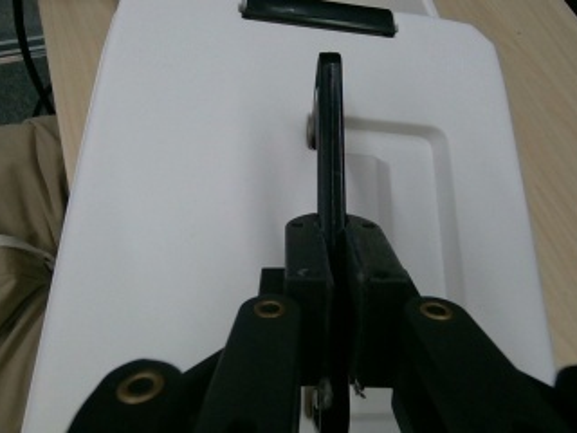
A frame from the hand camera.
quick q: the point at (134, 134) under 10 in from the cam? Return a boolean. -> true
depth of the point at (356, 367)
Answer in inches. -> From where the picture was taken, the point at (356, 367) is about 3.1 in away.
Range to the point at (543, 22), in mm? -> The camera is separated from the point at (543, 22) by 461 mm.
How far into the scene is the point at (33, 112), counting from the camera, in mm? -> Along the camera's viewing axis, the point at (33, 112) is 1108 mm out.
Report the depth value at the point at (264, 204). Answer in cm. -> The distance from the camera to the point at (264, 204) is 16.9 cm.
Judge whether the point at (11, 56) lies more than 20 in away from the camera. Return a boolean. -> true
